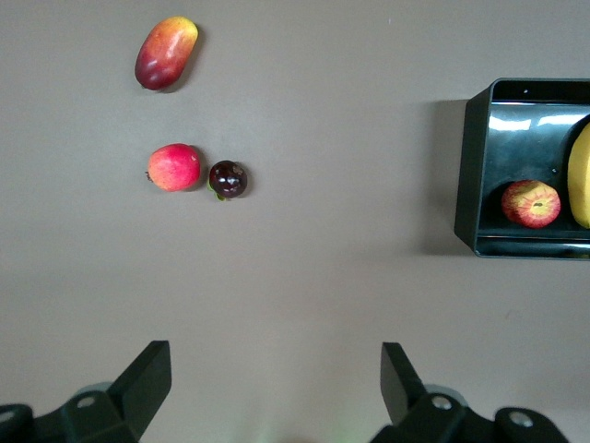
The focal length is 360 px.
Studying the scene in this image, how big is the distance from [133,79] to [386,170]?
0.45m

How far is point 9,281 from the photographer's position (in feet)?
2.18

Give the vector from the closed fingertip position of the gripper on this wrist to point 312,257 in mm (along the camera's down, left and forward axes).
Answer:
(-7, -36, 458)

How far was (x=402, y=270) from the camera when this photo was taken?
61.8cm

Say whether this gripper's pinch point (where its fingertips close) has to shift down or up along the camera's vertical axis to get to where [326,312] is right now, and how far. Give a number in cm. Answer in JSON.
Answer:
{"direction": "down", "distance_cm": 9.3}

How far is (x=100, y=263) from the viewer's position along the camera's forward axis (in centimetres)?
64.9

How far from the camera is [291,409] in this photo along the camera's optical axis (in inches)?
26.75

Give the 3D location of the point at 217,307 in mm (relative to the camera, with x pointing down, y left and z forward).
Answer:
(150, 147, 651)

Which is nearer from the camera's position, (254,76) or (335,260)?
(254,76)

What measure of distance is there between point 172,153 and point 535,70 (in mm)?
574

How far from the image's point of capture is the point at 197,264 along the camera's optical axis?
638mm

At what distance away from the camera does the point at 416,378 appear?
0.394 ft

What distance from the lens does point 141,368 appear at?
12.5cm

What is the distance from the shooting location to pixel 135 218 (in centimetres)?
63.0

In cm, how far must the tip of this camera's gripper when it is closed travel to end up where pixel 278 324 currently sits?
50.0

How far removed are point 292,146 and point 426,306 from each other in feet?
1.19

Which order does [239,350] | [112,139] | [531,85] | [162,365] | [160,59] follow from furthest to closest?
[239,350] > [112,139] > [160,59] > [531,85] > [162,365]

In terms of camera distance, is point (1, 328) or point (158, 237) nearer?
point (158, 237)

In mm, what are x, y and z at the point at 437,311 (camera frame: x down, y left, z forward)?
(151, -246, 627)

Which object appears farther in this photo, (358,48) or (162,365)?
(358,48)

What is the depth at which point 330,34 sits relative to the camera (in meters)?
0.56

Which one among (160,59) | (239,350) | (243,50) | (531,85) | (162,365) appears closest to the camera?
(162,365)

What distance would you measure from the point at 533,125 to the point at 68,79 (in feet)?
2.51

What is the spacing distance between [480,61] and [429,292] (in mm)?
382

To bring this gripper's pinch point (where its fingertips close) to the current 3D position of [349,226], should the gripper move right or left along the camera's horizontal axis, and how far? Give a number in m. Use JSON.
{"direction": "right", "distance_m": 0.099}

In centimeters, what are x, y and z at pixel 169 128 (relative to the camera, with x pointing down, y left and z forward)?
(-16.2, 21.6, 59.7)

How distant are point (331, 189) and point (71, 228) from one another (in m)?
0.47
